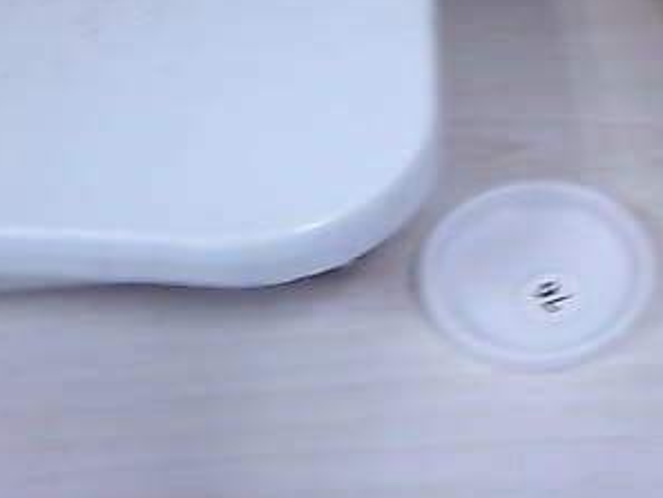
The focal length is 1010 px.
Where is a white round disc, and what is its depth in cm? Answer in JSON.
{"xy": [534, 278], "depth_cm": 30.4}
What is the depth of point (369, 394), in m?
0.283
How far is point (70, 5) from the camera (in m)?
0.331
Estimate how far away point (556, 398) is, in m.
0.278
